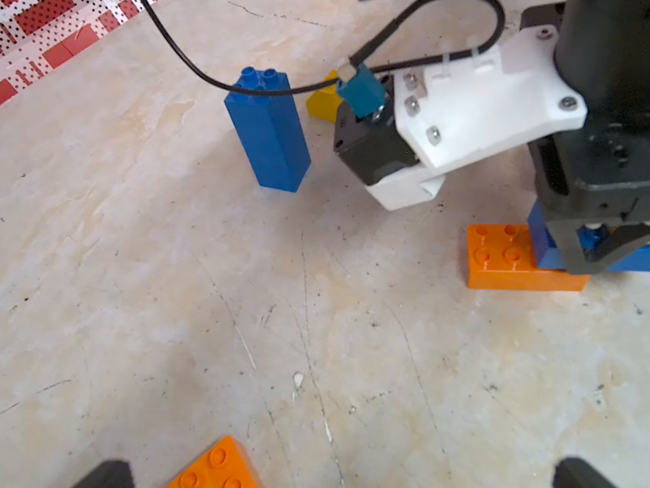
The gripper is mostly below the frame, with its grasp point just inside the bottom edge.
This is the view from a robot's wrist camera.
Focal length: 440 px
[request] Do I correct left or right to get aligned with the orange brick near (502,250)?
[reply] The orange brick near (502,250)? right.
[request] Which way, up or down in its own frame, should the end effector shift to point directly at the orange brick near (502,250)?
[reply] It's down.
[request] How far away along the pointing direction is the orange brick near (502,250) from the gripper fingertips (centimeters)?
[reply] 16 centimetres from the fingertips.
